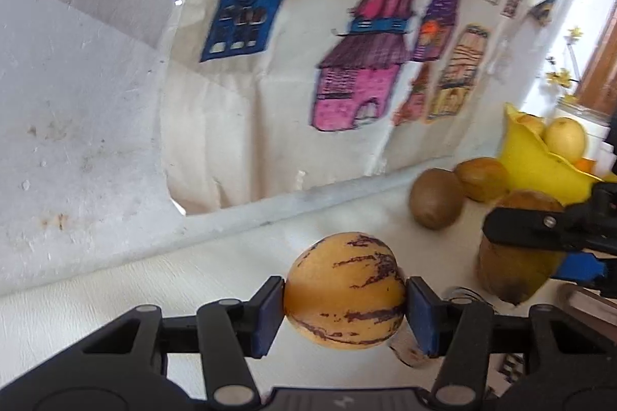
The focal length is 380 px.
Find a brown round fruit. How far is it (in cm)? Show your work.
Pixel: (436, 196)
Opposite edges: (427, 227), (446, 170)
Apparent span = √((446 − 427)² + (227 − 170)²) = 60 px
Actual span ≈ 5.7 cm
Distance from the camera = focal length × actual span / apparent span = 380 × 5.7 / 60 = 36.1 cm
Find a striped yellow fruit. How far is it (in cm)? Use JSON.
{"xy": [345, 290], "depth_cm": 13.3}
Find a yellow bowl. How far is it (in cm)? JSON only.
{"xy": [532, 165], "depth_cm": 43.1}
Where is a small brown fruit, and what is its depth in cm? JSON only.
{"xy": [512, 274], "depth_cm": 17.8}
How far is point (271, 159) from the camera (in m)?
0.217
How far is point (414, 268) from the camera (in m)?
0.292
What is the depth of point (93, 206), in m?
0.161
